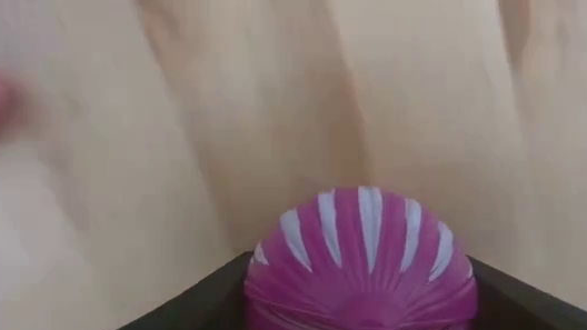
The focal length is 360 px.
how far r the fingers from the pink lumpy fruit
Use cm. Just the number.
3.4

